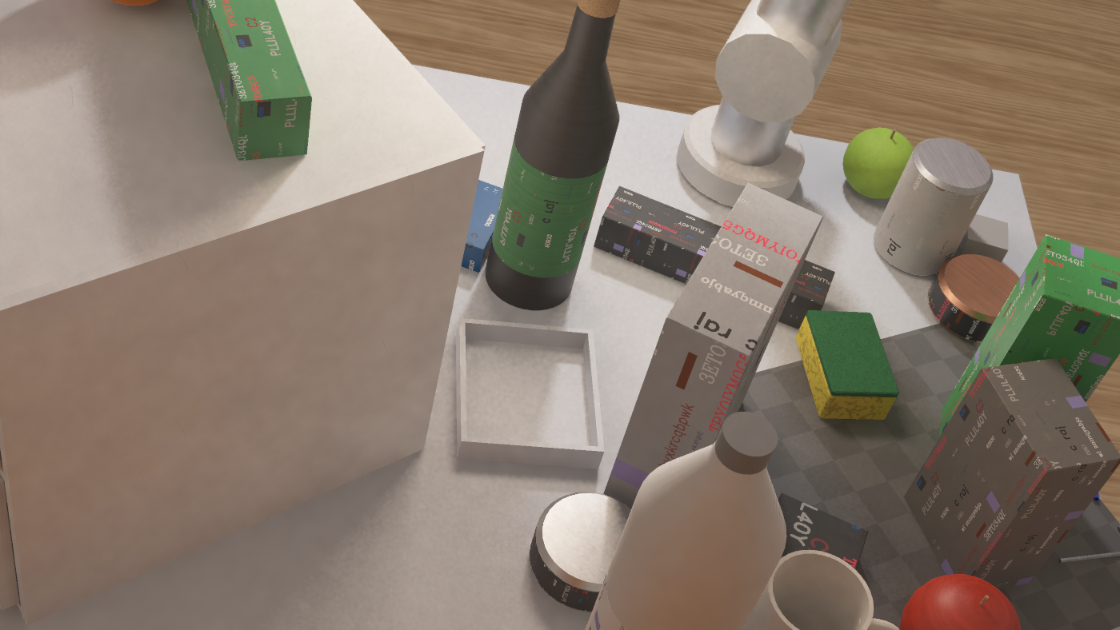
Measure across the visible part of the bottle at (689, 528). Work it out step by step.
Physical size ≈ 8.6 cm
Opposite edges: (632, 506), (777, 563)
Size in the image = √((777 − 632)² + (563 − 506)²) = 156 px
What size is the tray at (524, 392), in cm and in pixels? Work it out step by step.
Physical size ≈ 11.4 cm
Opposite edges: (456, 388), (598, 398)
Size in the image = √((598 − 456)² + (398 − 388)²) = 142 px
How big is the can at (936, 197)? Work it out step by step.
Physical size ≈ 12.7 cm
Opposite edges: (900, 270), (964, 143)
Size in the image = √((964 − 900)² + (270 − 143)²) = 142 px
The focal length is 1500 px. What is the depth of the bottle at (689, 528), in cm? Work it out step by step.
Distance from the camera = focal length × physical size ÷ size in the image = 1500 × 8.6 ÷ 156 = 82.7 cm
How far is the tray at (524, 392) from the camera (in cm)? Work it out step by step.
Distance from the camera = focal length × physical size ÷ size in the image = 1500 × 11.4 ÷ 142 = 120.4 cm
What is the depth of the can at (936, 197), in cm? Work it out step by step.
Distance from the camera = focal length × physical size ÷ size in the image = 1500 × 12.7 ÷ 142 = 134.2 cm
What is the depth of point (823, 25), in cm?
126.8
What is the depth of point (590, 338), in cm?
121.4
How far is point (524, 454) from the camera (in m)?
1.134
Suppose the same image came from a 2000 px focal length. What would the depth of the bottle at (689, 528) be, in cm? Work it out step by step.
Distance from the camera = focal length × physical size ÷ size in the image = 2000 × 8.6 ÷ 156 = 110.3 cm
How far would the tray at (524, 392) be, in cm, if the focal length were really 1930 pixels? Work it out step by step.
Distance from the camera = focal length × physical size ÷ size in the image = 1930 × 11.4 ÷ 142 = 154.9 cm
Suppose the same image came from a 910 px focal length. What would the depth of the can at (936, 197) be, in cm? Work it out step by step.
Distance from the camera = focal length × physical size ÷ size in the image = 910 × 12.7 ÷ 142 = 81.4 cm
